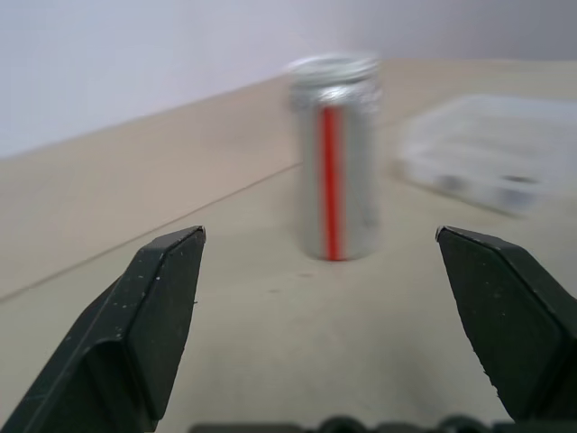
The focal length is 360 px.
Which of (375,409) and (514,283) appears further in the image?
(375,409)

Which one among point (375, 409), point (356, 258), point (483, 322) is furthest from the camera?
point (356, 258)

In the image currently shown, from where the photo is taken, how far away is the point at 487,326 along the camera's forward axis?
78 mm

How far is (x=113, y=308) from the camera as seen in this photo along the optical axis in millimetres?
62

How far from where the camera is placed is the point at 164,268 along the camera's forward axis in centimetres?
7.2

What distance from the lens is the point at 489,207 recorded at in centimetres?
22.7

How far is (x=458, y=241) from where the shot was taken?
0.092 metres

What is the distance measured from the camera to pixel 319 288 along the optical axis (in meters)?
0.190

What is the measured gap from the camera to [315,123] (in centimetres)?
17.0

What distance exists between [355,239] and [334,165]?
0.047 meters

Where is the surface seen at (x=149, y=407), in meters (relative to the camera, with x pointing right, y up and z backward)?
(-0.026, -0.036, -0.066)

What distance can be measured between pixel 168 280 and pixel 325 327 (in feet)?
0.357

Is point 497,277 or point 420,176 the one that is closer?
point 497,277

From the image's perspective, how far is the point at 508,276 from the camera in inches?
2.80

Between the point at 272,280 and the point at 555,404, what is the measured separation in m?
0.148

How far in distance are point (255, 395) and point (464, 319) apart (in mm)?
88

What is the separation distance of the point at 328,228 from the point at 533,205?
138mm

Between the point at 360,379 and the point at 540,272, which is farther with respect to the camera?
the point at 360,379

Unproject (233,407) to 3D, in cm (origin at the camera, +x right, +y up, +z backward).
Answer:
(-2.1, -7.2, -13.4)

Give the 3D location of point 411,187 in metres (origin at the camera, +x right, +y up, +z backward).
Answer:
(0.091, 0.023, -0.263)

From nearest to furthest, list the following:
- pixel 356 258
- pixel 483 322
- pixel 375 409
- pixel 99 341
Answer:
pixel 99 341 → pixel 483 322 → pixel 375 409 → pixel 356 258

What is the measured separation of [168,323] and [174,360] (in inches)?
0.40

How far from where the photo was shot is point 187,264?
0.088 m
